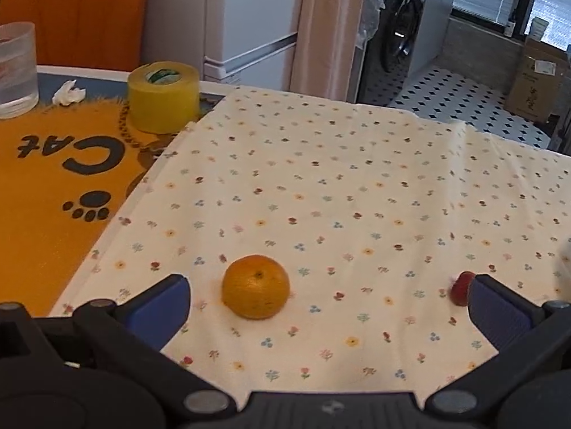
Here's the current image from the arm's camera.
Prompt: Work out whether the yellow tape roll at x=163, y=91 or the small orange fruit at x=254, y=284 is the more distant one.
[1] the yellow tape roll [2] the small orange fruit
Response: [1]

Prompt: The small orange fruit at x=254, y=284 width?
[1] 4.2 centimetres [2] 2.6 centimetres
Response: [1]

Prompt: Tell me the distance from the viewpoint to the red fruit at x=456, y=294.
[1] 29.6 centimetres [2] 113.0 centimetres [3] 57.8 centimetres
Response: [1]

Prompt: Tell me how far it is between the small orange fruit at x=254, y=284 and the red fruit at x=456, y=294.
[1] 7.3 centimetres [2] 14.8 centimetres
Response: [2]

